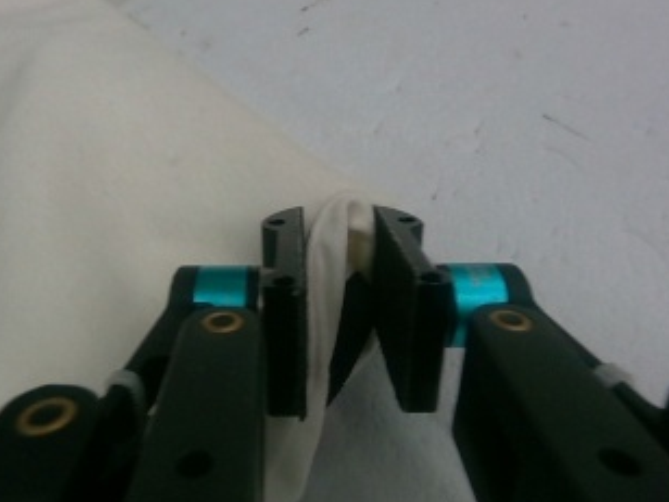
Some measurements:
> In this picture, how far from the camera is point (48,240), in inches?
4.2
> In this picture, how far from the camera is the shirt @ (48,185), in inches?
4.6
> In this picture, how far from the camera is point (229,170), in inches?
4.7
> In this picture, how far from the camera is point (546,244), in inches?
4.8
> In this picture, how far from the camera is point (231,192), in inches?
4.5
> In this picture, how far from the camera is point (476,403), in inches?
2.7
